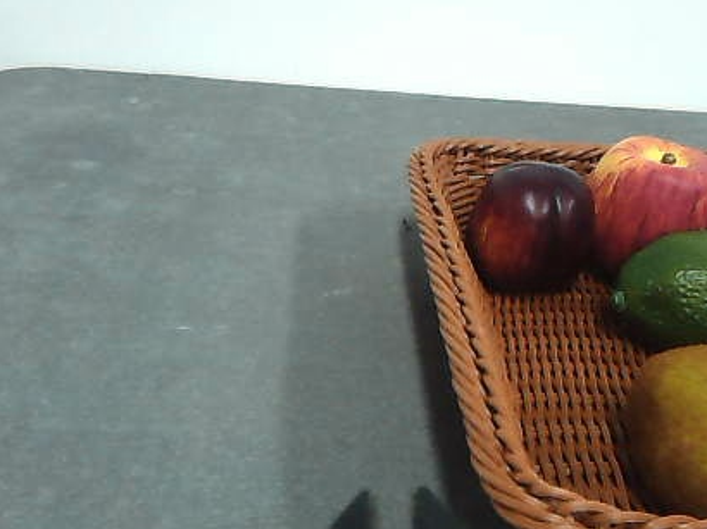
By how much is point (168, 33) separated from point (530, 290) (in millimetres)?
446

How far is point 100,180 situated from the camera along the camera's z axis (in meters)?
0.510

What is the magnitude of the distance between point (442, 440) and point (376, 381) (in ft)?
0.147

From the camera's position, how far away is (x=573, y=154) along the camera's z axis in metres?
0.433

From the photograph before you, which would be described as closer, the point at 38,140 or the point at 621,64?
the point at 38,140

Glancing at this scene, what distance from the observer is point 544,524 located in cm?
19.3

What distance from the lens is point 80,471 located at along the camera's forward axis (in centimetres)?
28.3

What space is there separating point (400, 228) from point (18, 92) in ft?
1.169

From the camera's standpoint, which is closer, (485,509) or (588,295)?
(485,509)

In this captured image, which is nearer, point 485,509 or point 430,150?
point 485,509

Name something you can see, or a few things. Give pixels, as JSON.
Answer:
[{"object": "basket", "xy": [519, 429]}]

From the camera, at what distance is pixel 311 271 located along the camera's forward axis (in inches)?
16.63

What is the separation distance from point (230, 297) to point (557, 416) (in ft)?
0.567

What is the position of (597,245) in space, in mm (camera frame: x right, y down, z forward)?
(124, -10, 393)

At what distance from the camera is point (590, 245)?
387 mm

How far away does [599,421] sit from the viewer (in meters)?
0.311

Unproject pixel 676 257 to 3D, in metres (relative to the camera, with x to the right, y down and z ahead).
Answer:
(0.142, -0.003, 0.338)

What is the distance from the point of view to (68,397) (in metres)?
0.320
